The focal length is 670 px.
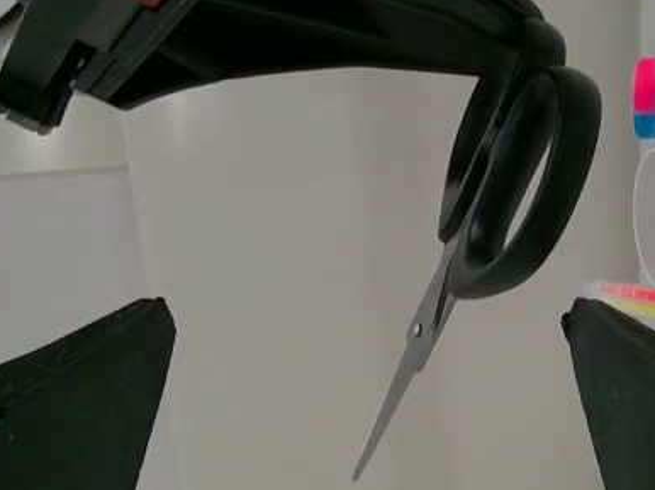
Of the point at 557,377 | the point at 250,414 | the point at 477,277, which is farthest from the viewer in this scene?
the point at 250,414

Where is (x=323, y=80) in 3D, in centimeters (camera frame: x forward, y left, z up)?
(70.1, 0.3, 17.3)

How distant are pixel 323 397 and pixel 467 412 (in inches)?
6.65

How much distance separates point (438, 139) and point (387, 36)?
55.7 cm

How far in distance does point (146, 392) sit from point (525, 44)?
0.111 meters

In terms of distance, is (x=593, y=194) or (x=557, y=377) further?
(x=557, y=377)

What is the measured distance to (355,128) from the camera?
71.0cm

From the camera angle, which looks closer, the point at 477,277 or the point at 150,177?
the point at 477,277

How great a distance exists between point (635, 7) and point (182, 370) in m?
0.638

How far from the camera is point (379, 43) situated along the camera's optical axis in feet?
0.522

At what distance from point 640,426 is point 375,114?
0.623 m

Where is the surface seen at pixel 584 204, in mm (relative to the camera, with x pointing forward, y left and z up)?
(693, -278, 44)

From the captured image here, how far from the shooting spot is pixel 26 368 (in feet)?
0.346

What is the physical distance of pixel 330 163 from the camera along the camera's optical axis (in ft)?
2.367

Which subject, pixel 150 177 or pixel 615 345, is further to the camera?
pixel 150 177

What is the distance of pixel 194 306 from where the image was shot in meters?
0.778

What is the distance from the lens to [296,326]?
767 mm

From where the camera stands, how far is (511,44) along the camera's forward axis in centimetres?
14.7

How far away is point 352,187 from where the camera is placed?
2.374ft

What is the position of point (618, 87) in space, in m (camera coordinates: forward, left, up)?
(0.663, -0.303, 0.165)

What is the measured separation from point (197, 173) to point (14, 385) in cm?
66.0

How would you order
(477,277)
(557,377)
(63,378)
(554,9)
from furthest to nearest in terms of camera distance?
(557,377) > (554,9) > (477,277) > (63,378)

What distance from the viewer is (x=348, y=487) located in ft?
2.635
